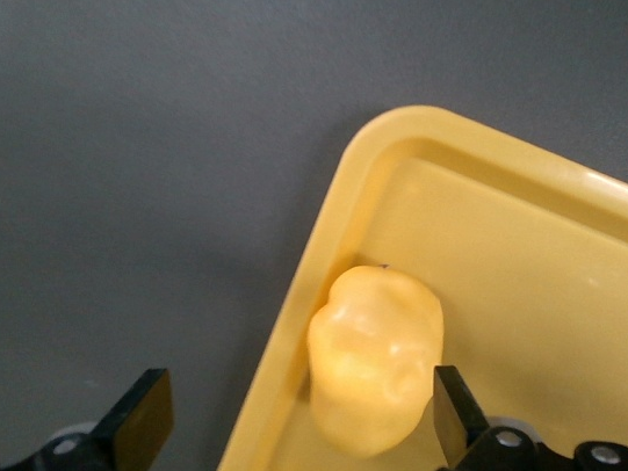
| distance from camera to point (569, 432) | 24.0 cm. |
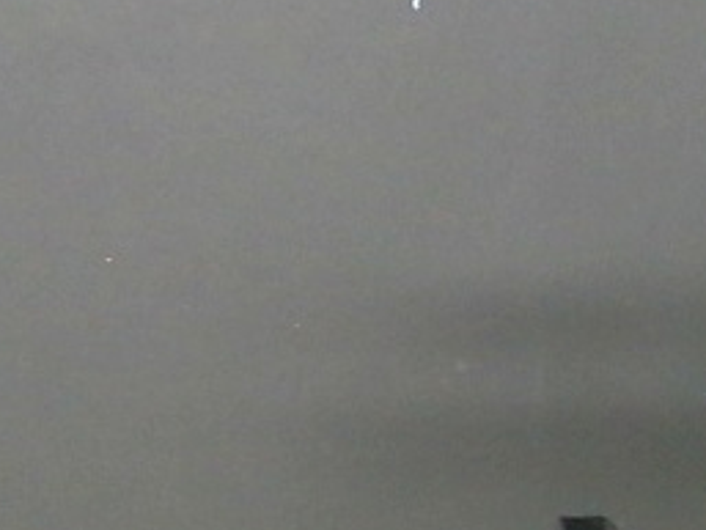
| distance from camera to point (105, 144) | 57.3 cm. |
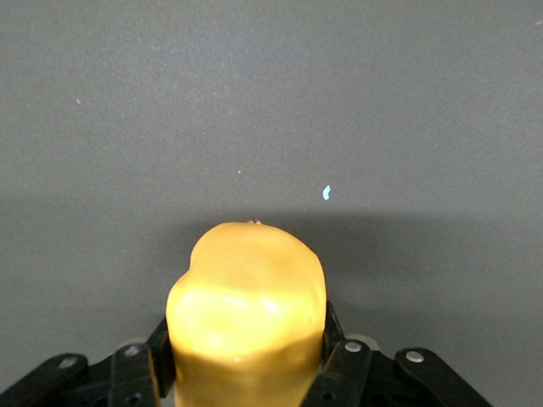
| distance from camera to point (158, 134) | 15.8 cm. |
